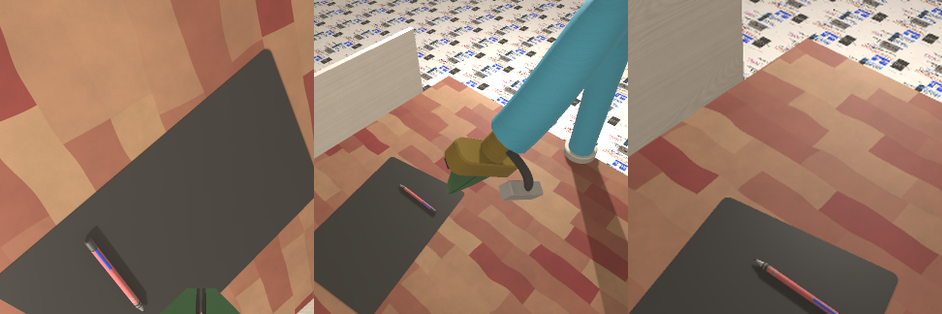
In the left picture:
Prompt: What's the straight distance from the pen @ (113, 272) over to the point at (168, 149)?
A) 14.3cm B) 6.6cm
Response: A

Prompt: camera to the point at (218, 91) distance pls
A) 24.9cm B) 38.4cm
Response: B

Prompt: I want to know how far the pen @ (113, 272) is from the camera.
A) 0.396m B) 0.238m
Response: A

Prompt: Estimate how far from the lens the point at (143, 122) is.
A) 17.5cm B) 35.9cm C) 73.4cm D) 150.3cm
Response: B

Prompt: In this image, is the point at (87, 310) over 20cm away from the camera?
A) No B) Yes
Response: B

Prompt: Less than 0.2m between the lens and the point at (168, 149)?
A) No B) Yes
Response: A

